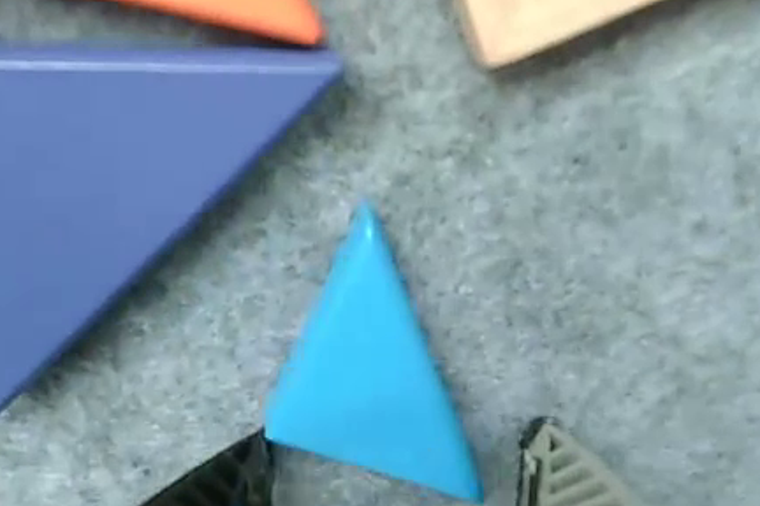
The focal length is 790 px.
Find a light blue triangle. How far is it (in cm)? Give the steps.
Pixel: (359, 399)
Edge pixels: (268, 416), (428, 351)
Apparent size = sqrt((428 - 268)^2 + (416 - 351)^2) = 173 px
True size: about 2.4 cm
Distance = focal length * true size / apparent size = 790 * 2.4 / 173 = 11.0 cm
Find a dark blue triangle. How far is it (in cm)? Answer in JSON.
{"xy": [71, 159], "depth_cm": 8.7}
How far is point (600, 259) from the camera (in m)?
0.10
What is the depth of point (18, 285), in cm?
9.6
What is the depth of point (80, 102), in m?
0.08
